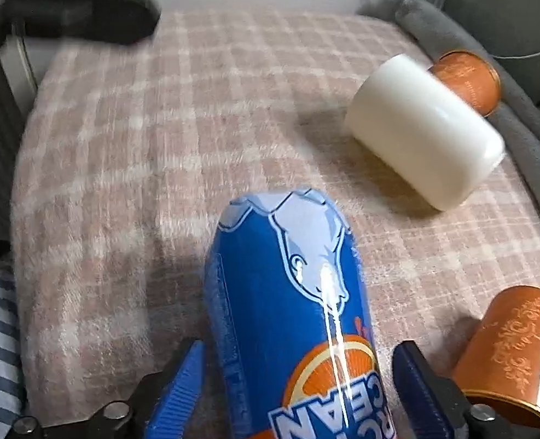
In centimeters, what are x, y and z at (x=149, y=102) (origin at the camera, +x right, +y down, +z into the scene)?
(-9.4, -9.3, 24.0)

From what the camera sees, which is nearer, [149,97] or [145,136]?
[145,136]

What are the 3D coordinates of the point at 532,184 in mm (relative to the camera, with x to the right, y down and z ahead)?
(251, -42, 253)

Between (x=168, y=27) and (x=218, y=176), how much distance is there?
0.23m

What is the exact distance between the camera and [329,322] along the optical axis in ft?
0.32

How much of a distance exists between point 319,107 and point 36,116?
23.9 centimetres

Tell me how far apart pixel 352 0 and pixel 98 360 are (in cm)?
54.2

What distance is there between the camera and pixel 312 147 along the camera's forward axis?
23.5 centimetres

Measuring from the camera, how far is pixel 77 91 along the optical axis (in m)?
0.24

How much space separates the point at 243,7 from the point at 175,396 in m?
0.42

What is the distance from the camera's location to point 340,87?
0.28 metres

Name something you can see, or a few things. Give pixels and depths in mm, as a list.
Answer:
- checked blanket (141,175): 202 mm

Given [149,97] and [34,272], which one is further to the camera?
[149,97]

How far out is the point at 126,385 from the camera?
13.6cm

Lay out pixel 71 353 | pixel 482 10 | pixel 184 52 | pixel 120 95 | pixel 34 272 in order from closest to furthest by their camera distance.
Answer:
1. pixel 71 353
2. pixel 34 272
3. pixel 120 95
4. pixel 184 52
5. pixel 482 10

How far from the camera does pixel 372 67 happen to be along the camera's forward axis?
31.6 cm

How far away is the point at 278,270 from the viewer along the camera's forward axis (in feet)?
0.34

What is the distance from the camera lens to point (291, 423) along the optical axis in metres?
0.08
